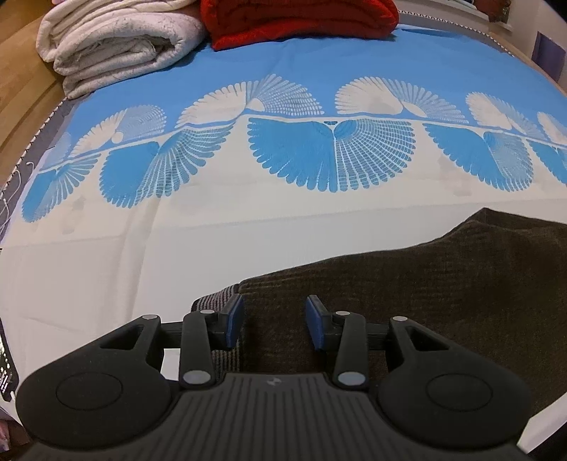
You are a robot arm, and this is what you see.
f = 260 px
Checking: how far is pixel (443, 81) from my camera right now (mm)? 471
Checking: how far is pixel (245, 211) from my camera right now (mm)? 332
Checking: how far is pixel (56, 206) from my camera right now (mm)? 399
Checking: how far is the red blanket at (301, 21) from my camera right now (mm)? 579
Checking: how far is the folded white blanket at (117, 46) from my camera right now (mm)? 562
